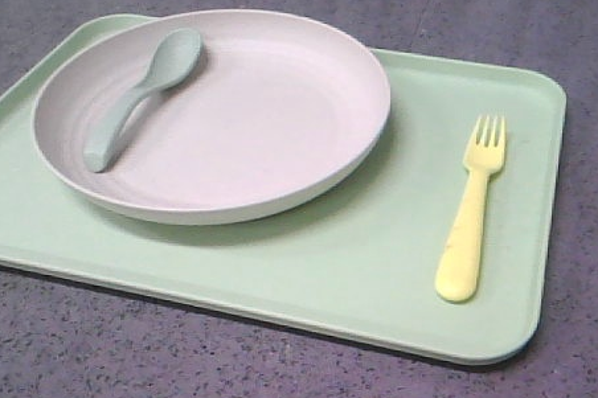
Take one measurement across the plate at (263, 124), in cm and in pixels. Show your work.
Physical size ~ 22.0 cm
Edge pixels: (33, 137), (390, 98)
Apparent size = sqrt((390 - 33)**2 + (137 - 98)**2) = 359 px
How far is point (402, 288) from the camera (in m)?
0.353
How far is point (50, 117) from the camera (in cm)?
41.9
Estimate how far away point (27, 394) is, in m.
0.311
